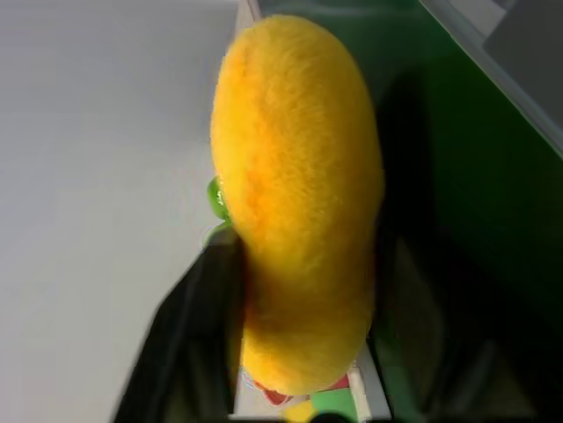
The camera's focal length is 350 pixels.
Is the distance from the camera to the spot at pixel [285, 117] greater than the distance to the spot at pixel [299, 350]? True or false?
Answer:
False
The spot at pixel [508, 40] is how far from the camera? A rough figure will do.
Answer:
Approximately 7 cm
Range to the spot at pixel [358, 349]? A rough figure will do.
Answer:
Approximately 10 cm
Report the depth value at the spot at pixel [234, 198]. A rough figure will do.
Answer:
Approximately 8 cm
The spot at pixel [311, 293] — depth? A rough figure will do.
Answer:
Approximately 8 cm
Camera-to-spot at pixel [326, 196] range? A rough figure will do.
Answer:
Approximately 7 cm
